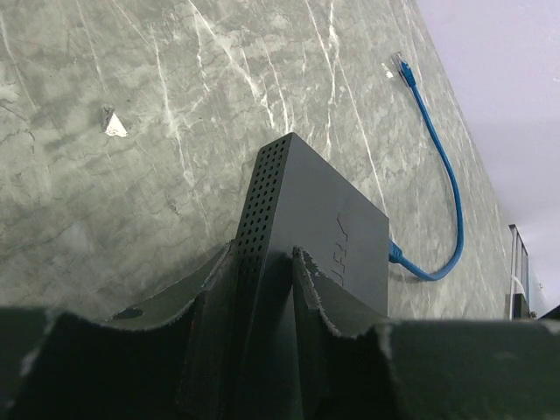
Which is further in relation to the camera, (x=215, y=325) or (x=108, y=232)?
(x=108, y=232)

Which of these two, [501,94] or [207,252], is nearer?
[207,252]

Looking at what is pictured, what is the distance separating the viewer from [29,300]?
102 millimetres

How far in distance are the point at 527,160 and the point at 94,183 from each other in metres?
0.70

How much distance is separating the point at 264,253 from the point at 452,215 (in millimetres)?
346

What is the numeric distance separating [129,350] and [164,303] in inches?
1.48

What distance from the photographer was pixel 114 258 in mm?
123

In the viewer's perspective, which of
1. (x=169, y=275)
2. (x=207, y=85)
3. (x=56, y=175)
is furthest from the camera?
(x=207, y=85)

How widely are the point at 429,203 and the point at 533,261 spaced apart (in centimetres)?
49.6

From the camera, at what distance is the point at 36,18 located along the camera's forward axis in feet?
0.41

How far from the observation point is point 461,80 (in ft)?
1.95

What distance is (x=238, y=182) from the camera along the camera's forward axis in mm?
175

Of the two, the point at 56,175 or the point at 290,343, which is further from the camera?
the point at 290,343

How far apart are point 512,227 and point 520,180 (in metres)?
0.10

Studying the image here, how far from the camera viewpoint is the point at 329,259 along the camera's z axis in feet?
0.57

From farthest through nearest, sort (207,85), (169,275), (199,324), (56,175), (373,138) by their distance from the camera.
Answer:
(373,138), (207,85), (169,275), (56,175), (199,324)

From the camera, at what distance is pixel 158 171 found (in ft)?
0.47

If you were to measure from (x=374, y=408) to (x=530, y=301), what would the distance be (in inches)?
29.22

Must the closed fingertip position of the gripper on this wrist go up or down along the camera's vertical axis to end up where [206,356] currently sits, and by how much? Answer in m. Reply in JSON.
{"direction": "down", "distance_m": 0.017}

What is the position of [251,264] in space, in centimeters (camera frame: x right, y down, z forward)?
(-1.1, 2.2, 14.4)

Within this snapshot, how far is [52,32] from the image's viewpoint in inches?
4.98

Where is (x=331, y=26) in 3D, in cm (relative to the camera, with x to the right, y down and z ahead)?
(4.6, -16.3, 29.9)

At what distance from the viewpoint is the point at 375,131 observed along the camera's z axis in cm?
31.1

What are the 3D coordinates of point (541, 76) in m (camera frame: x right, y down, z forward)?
(0.417, -0.216, 0.539)

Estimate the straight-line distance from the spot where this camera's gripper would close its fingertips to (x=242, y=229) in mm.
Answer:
19

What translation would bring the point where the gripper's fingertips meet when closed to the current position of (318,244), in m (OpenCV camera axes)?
(0.025, -0.002, 0.020)

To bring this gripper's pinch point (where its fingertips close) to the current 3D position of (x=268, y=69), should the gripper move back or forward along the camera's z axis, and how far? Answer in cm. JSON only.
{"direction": "forward", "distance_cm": 6.8}
